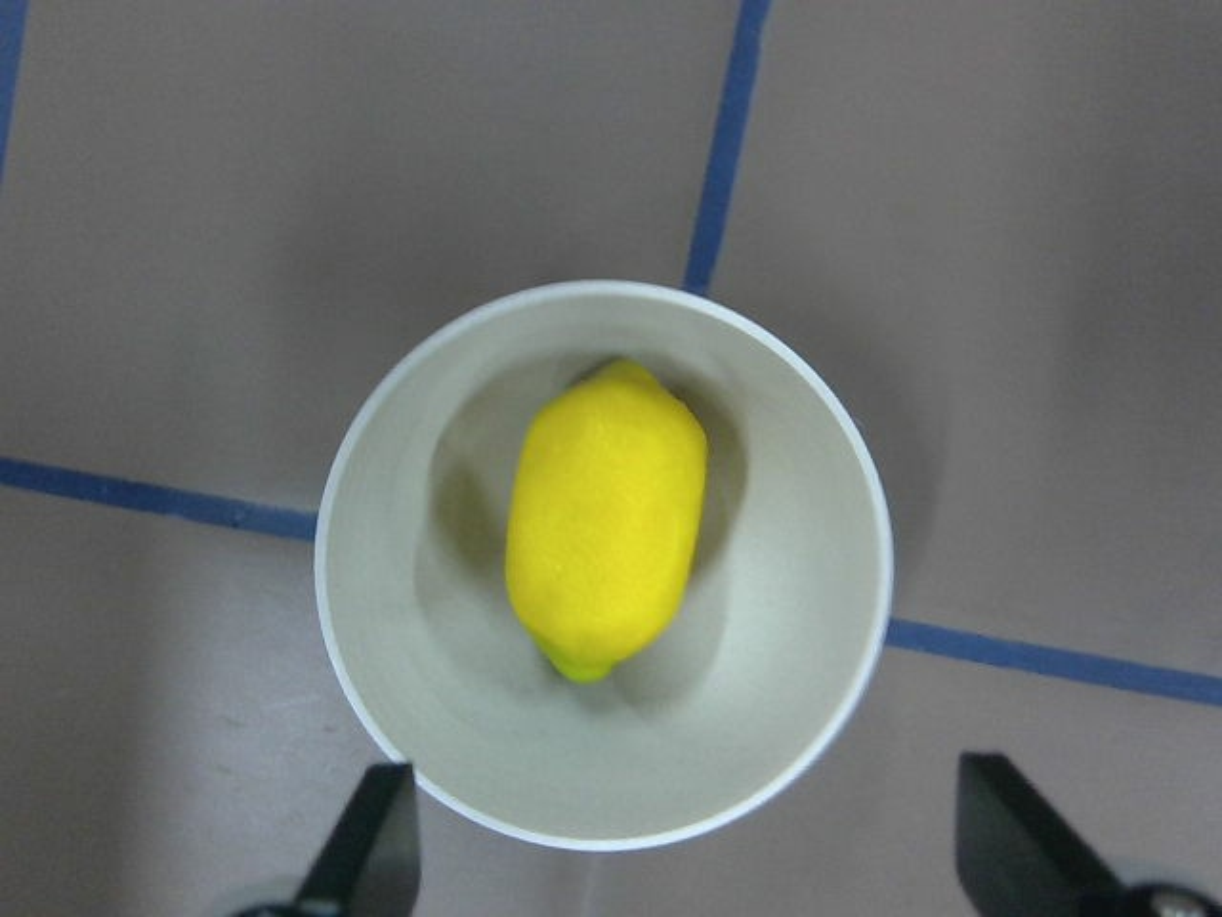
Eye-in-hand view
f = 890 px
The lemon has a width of 5.4 cm.
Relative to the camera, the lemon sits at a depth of 24.8 cm.
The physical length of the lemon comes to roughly 9.8 cm.
